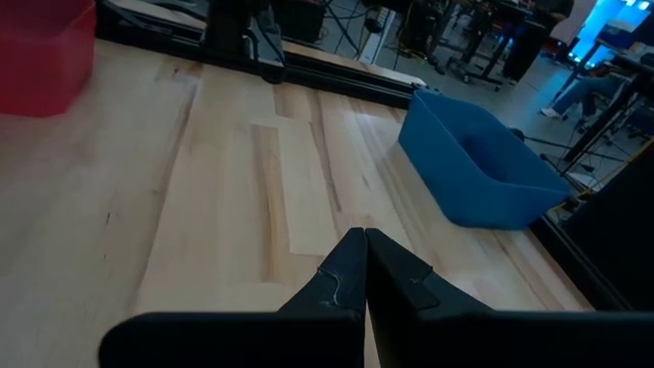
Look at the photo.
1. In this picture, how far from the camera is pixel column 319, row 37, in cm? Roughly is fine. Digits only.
311
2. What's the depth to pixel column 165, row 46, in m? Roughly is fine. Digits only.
0.42
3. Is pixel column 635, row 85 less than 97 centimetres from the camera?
no
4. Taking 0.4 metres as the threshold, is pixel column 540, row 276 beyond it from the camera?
no
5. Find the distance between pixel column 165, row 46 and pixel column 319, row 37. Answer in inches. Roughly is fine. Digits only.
117
